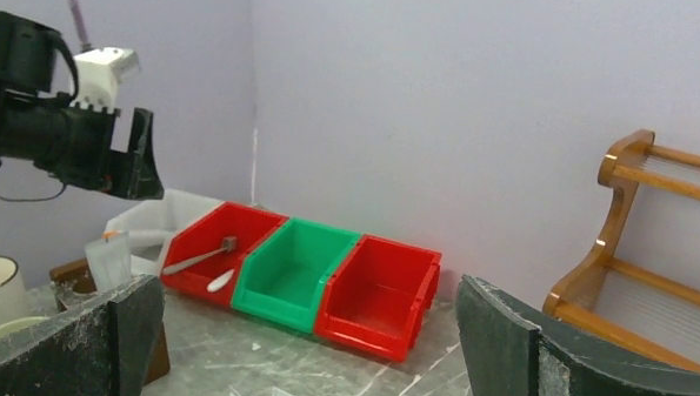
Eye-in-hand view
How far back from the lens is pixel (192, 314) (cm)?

~69.1 cm

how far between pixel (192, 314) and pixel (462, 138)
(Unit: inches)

~17.3 in

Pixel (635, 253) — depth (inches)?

~22.5 in

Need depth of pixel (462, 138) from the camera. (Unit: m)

~0.687 m

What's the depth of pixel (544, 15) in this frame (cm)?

~57.9 cm

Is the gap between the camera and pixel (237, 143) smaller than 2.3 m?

yep

